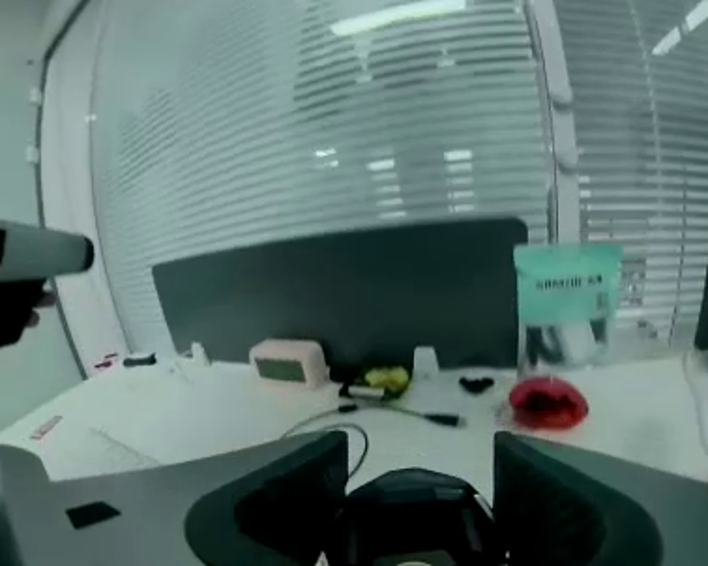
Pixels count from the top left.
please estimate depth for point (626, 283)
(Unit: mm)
327

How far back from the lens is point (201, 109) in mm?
609

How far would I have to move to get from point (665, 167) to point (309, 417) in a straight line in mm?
701

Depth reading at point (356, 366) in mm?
507

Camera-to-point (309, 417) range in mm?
418

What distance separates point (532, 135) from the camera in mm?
362

